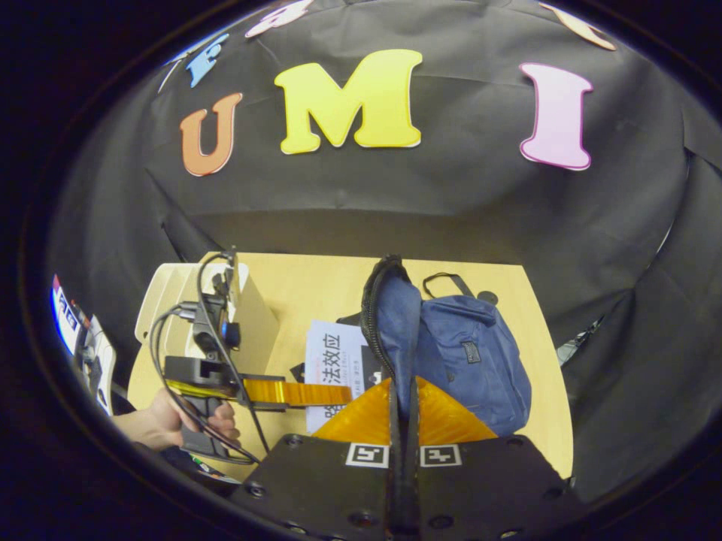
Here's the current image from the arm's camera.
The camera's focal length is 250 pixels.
<question>How far is the point at 514,317 from where the picture was taken in cm? Return JSON.</question>
<answer>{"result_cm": 50.3}</answer>
<question>Is the point at 563,215 less than 110 centimeters away from where the picture was taken? Return JSON.</question>
<answer>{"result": true}</answer>
<question>How far is the point at 526,445 from me, looking through this camera in cm? Return JSON.</question>
<answer>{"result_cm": 4.7}</answer>
<question>From this vantage point, how far off is the point at 552,161 in cm? Return JSON.</question>
<answer>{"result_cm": 39.8}</answer>
<question>Roughly how much farther back than the point at 502,123 is the point at 372,132 in cm? Return JSON.</question>
<answer>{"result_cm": 11.1}</answer>
<question>The point at 412,399 is how far from the camera in cm? Return JSON.</question>
<answer>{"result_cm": 10.3}</answer>
<question>How far are the point at 552,161 and the point at 526,445 from each other in cm? Return JSON.</question>
<answer>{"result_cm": 63.6}</answer>
